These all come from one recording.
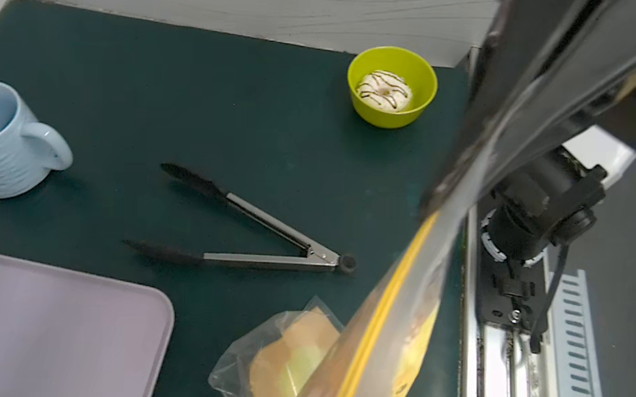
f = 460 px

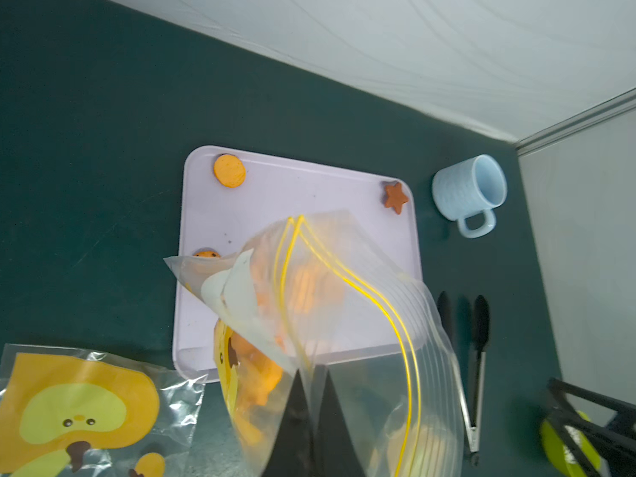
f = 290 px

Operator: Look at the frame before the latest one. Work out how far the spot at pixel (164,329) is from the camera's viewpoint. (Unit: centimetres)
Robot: 45.2
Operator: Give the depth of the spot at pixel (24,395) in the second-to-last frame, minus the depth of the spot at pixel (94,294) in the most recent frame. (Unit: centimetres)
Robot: 11.8
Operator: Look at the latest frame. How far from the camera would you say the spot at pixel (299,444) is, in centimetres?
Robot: 6.7
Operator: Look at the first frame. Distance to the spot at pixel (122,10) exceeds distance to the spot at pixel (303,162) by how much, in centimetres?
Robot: 19.3
